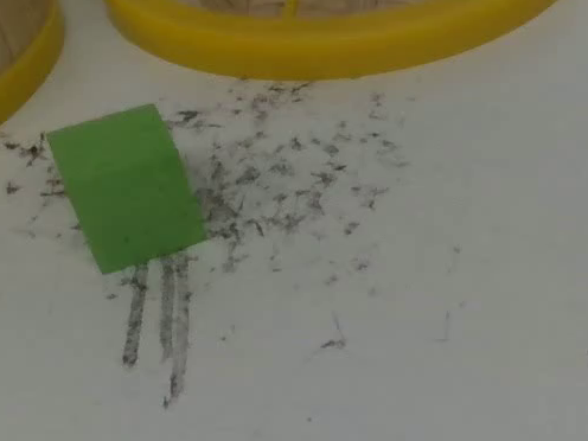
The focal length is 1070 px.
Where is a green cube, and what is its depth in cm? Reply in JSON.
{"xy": [132, 196], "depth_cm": 33.4}
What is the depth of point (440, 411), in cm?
29.2
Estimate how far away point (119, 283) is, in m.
0.34
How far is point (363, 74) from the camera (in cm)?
42.3
